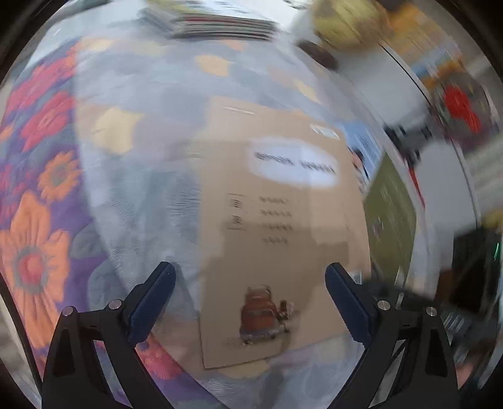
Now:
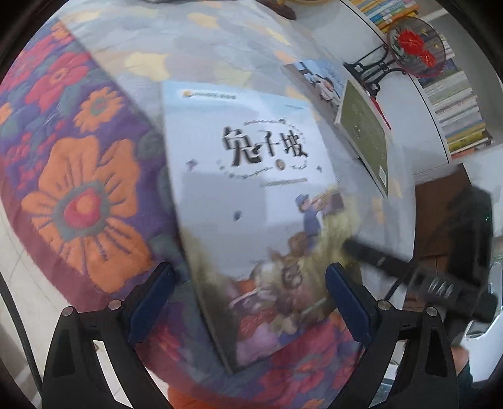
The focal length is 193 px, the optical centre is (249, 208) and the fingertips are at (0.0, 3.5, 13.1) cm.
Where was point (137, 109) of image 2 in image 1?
[84, 195]
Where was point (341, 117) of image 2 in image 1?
[363, 207]
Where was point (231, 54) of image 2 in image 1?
[224, 114]
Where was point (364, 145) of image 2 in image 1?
[383, 247]
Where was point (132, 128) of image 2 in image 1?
[76, 217]
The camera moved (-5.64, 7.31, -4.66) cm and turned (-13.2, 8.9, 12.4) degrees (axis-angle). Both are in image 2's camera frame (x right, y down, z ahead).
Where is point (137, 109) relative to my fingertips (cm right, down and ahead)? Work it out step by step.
Same point in image 1: (84, 195)
Lens distortion: too large to triangulate
Depth by eye ≈ 11.9 cm
Right of the camera ≈ -8.8 cm
Down from the camera ≈ -7.8 cm
Offset = (right, down, depth) − fingertips = (-8.8, -7.8, 11.9) − (0.0, 3.5, 13.1) = (-8.8, -11.3, -1.2) cm
Would the fingertips close on that exact spot? no
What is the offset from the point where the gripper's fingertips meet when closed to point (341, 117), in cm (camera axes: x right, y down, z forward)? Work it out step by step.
Same point in image 1: (363, 207)
Lens distortion: too large to triangulate
Depth by eye ≈ 24.4 cm
Right of the camera ≈ 13.9 cm
Down from the camera ≈ -13.8 cm
Offset = (right, down, depth) − fingertips = (13.9, -13.8, 24.4) − (0.0, 3.5, 13.1) = (13.9, -17.3, 11.3) cm
Would the fingertips close on that exact spot? no
